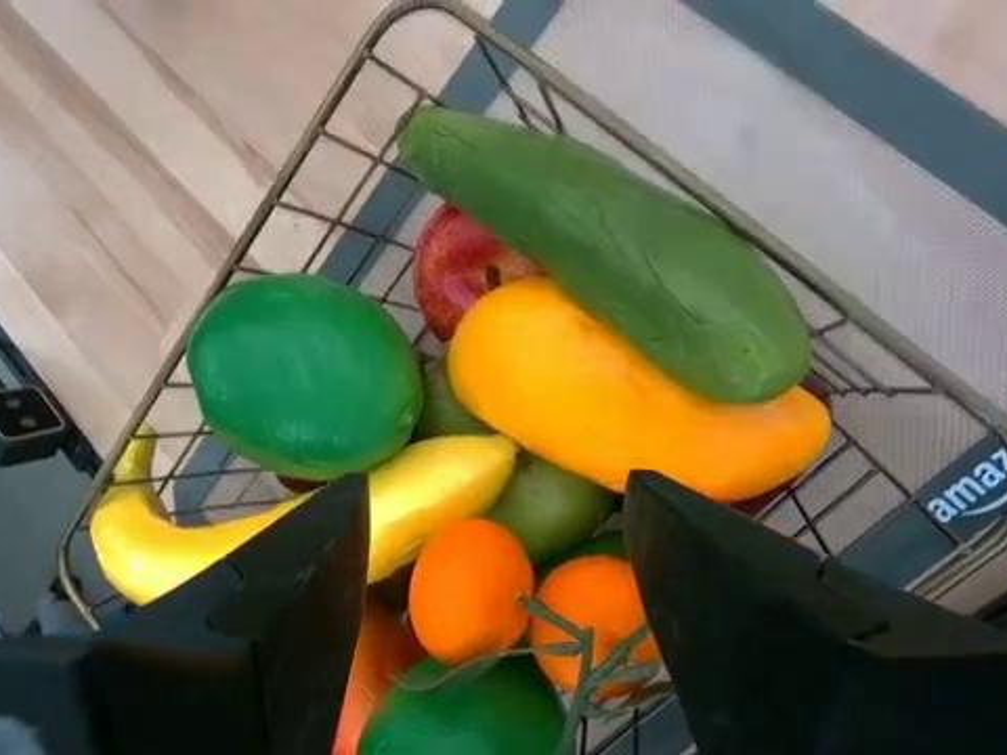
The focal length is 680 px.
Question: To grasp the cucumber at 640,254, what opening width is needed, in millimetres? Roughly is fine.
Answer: 36 mm

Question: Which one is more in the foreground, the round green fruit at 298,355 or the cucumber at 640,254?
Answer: the cucumber

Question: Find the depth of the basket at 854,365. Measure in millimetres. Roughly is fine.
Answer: 263 mm

